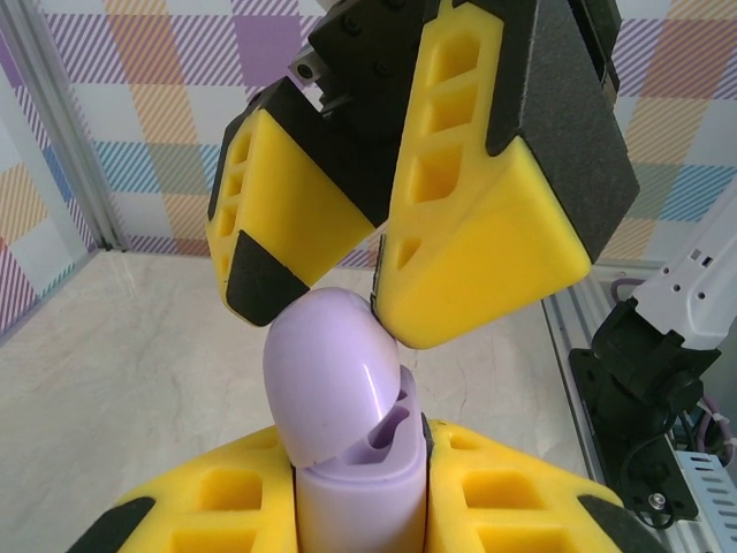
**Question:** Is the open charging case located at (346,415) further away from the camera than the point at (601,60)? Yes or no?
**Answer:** no

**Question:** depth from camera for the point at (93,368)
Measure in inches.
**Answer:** 21.6

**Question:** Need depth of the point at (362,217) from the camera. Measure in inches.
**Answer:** 6.3

